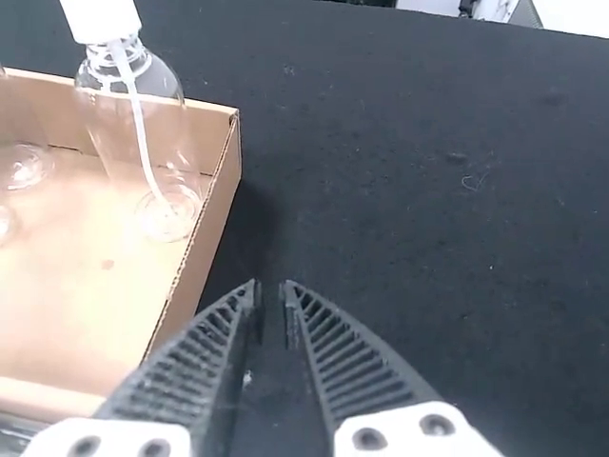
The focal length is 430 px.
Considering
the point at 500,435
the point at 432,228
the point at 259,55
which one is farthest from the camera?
the point at 259,55

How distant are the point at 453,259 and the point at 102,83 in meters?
0.212

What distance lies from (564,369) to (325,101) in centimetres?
24.2

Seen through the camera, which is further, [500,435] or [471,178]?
[471,178]

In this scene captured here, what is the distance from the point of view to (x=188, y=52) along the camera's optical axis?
14.63 inches

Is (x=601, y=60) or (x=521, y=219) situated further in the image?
(x=601, y=60)

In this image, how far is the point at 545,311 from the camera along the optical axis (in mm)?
250

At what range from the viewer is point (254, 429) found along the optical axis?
0.209m

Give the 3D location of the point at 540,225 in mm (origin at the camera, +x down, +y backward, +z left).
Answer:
(1, -286, -159)

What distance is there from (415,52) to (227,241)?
0.837 feet

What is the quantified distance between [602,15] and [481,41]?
720 mm

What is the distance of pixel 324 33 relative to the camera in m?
0.398

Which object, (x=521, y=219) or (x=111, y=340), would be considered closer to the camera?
(x=111, y=340)

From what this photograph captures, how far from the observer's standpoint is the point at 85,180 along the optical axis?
276 mm

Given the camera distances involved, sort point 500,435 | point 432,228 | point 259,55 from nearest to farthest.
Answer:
1. point 500,435
2. point 432,228
3. point 259,55

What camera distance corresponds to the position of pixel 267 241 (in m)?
0.268

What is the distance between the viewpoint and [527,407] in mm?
219

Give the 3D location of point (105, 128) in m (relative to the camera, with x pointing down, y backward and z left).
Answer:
(-0.039, -0.177, 0.079)

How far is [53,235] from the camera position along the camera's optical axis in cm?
25.0

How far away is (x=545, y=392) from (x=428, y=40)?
0.315 m

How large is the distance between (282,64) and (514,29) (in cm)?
23.7

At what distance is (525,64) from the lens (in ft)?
1.276

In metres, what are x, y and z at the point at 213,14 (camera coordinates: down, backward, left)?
(-0.196, -0.407, 0.079)
